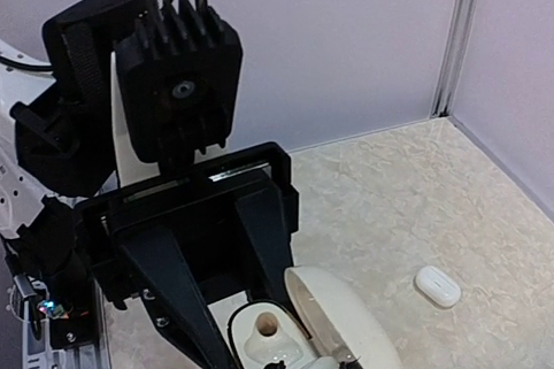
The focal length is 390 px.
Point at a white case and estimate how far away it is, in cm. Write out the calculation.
Position in the image: (438, 286)
Edge pixels: (427, 298), (447, 275)
Apparent size = sqrt((447 - 427)^2 + (298 - 275)^2) = 30 px
True size ≈ 3.9 cm
Distance = focal length * true size / apparent size = 390 * 3.9 / 30 = 50.7 cm
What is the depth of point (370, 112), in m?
0.78
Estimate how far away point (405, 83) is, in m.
0.77
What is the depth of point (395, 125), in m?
0.78
